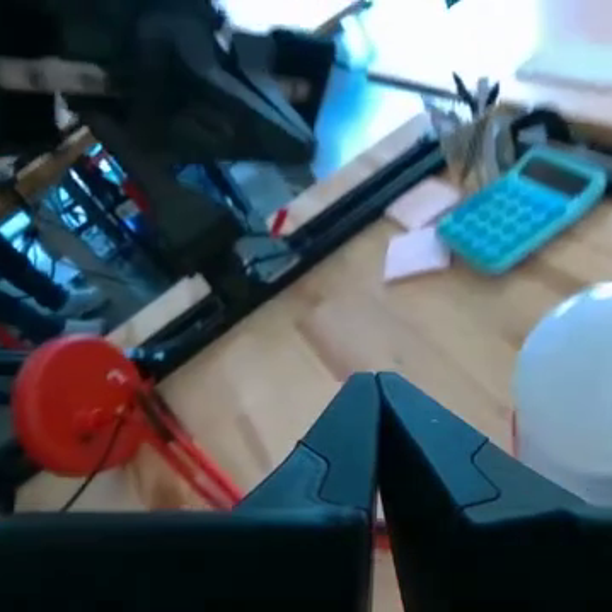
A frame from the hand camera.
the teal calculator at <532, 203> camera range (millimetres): 565
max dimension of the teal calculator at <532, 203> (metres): 0.165
